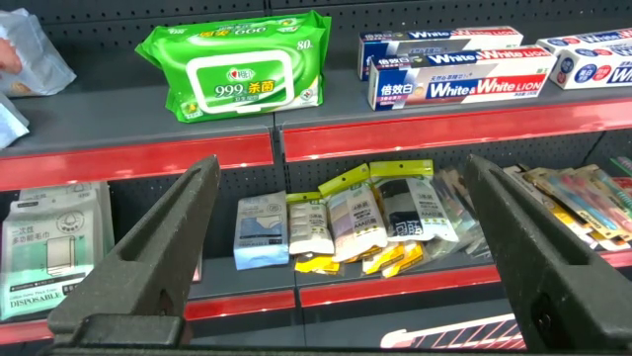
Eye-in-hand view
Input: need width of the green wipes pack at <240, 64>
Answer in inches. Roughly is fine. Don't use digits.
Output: Four inches
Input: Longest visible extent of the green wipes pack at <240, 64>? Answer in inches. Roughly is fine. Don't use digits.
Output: Seven inches
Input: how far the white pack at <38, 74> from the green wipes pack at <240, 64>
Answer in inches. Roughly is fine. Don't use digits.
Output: Thirteen inches
